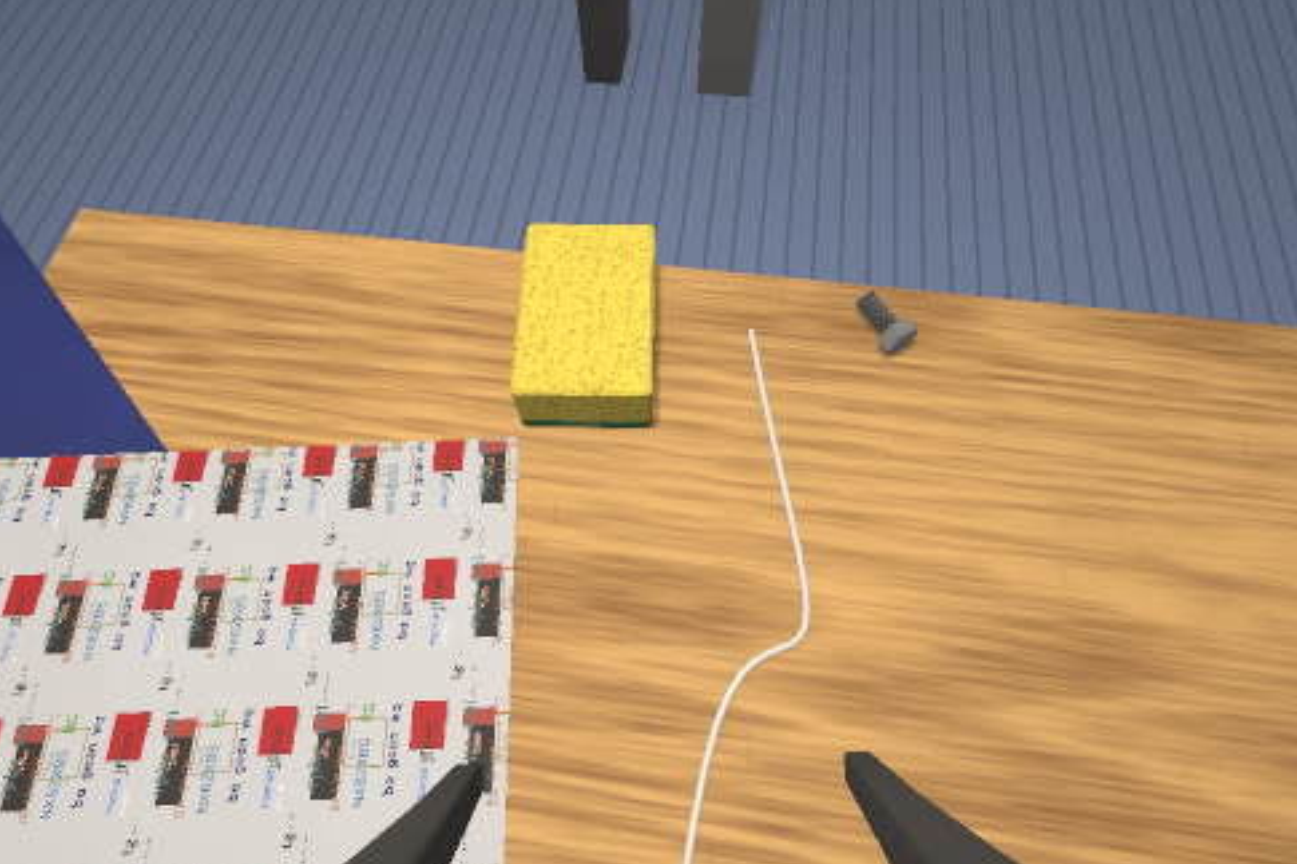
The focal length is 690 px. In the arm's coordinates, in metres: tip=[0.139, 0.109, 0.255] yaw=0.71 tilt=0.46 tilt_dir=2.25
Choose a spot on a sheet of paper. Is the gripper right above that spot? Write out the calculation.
Sheet of paper: at (199, 672)
Where the gripper would land: (657, 775)
Offset right in the picture ≈ -0.212 m
Offset up in the picture ≈ 0.051 m
Picture right, in the arm's axes = (cos(yaw), sin(yaw)) = (cos(0.71), sin(0.71)) = (0.758, 0.652)
Picture up, in the arm's axes = (-sin(yaw), cos(yaw)) = (-0.652, 0.758)
Move = offset right * picture right + offset up * picture up = -0.212 * (0.758, 0.652) + 0.051 * (-0.652, 0.758) = (-0.194, -0.100) m
Goal = tip + move = (0.139, 0.109) + (-0.194, -0.100) = (-0.055, 0.009) m
Distance to move = sqrt((-0.194)^2 + (-0.100)^2) = 0.218 m
Lined up (within 0.02 m)? 0.218 >= 0.02, so no
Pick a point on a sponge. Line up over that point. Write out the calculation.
Sponge: at (586, 327)
Where the gripper would land: (657, 775)
Offset right in the picture ≈ -0.029 m
Offset up in the picture ≈ 0.211 m
Picture right, in the arm's axes = (cos(yaw), sin(yaw)) = (cos(0.71), sin(0.71)) = (0.758, 0.652)
Picture up, in the arm's axes = (-sin(yaw), cos(yaw)) = (-0.652, 0.758)
Move = offset right * picture right + offset up * picture up = -0.029 * (0.758, 0.652) + 0.211 * (-0.652, 0.758) = (-0.160, 0.141) m
Goal = tip + move = (0.139, 0.109) + (-0.160, 0.141) = (-0.021, 0.250) m
Distance to move = sqrt((-0.160)^2 + 0.141^2) = 0.213 m
Lined up already (within 0.02 m)? 0.213 >= 0.02, so no
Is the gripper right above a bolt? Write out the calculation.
Bolt: at (886, 325)
Where the gripper would land: (657, 775)
Offset right in the picture ≈ 0.131 m
Offset up in the picture ≈ 0.222 m
Picture right, in the arm's axes = (cos(yaw), sin(yaw)) = (cos(0.71), sin(0.71)) = (0.758, 0.652)
Picture up, in the arm's axes = (-sin(yaw), cos(yaw)) = (-0.652, 0.758)
Move = offset right * picture right + offset up * picture up = 0.131 * (0.758, 0.652) + 0.222 * (-0.652, 0.758) = (-0.045, 0.254) m
Goal = tip + move = (0.139, 0.109) + (-0.045, 0.254) = (0.094, 0.363) m
Distance to move = sqrt((-0.045)^2 + 0.254^2) = 0.258 m
Lined up (within 0.02 m)? 0.258 >= 0.02, so no
